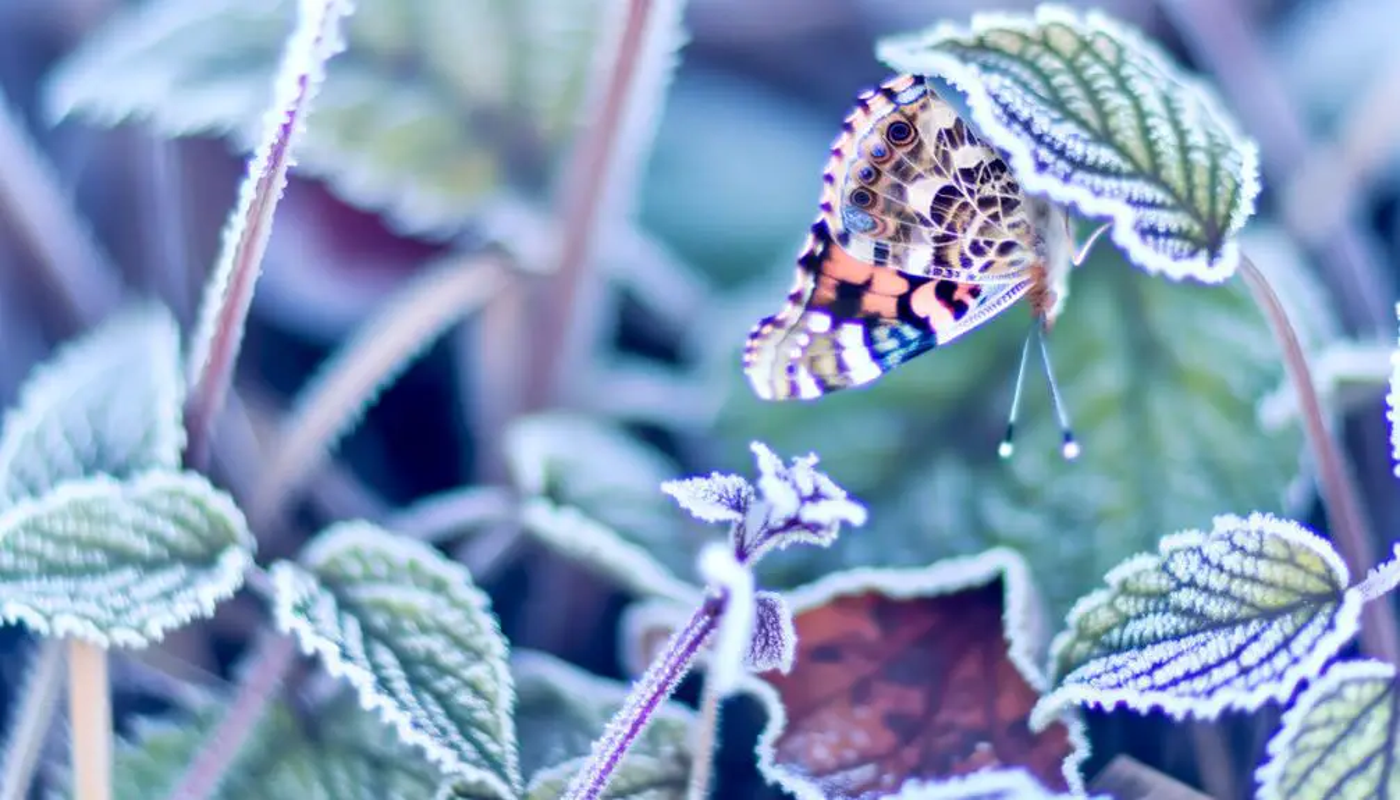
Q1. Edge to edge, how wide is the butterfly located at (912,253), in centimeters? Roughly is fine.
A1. 3 cm

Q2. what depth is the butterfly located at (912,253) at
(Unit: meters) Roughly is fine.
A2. 0.19 m

